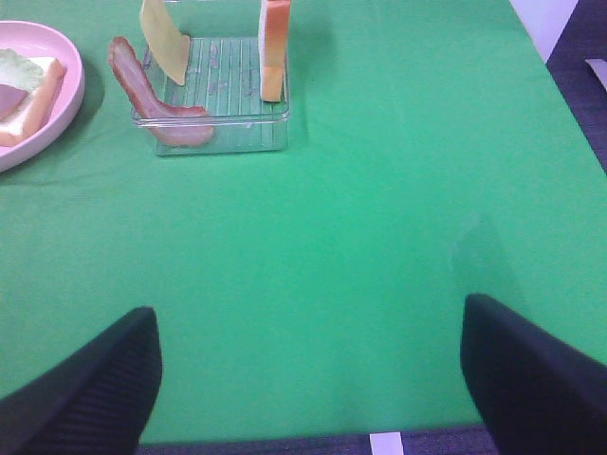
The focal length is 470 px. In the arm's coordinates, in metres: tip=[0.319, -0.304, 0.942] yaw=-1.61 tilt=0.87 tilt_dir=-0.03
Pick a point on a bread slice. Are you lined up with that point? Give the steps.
Bread slice: at (28, 118)
Spot straight below the gripper: (298, 418)
Gap right in the picture ≈ -0.246 m
Gap up in the picture ≈ 0.254 m
Picture right, in the arm's axes = (cos(yaw), sin(yaw)) = (cos(-1.61), sin(-1.61)) = (-0.039, -0.999)
Picture up, in the arm's axes = (-sin(yaw), cos(yaw)) = (0.999, -0.039)
Move = gap right × picture right + gap up × picture up = -0.246 × (-0.039, -0.999) + 0.254 × (0.999, -0.039) = (0.263, 0.236) m
New position = tip + move = (0.319, -0.304) + (0.263, 0.236) = (0.582, -0.068) m
Length of the move = √(0.263² + 0.236²) = 0.353 m
Lined up (within 0.02 m)? 0.353 ≥ 0.02, so no
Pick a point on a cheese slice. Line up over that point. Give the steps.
Cheese slice: at (275, 13)
Spot straight below the gripper: (298, 418)
Gap right in the picture ≈ -0.020 m
Gap up in the picture ≈ 0.294 m
Picture right, in the arm's axes = (cos(yaw), sin(yaw)) = (cos(-1.61), sin(-1.61)) = (-0.039, -0.999)
Picture up, in the arm's axes = (-sin(yaw), cos(yaw)) = (0.999, -0.039)
Move = gap right × picture right + gap up × picture up = -0.020 × (-0.039, -0.999) + 0.294 × (0.999, -0.039) = (0.294, 0.009) m
New position = tip + move = (0.319, -0.304) + (0.294, 0.009) = (0.613, -0.295) m
Length of the move = √(0.294² + 0.009²) = 0.294 m
Lined up before moving (within 0.02 m)? 0.294 ≥ 0.02, so no
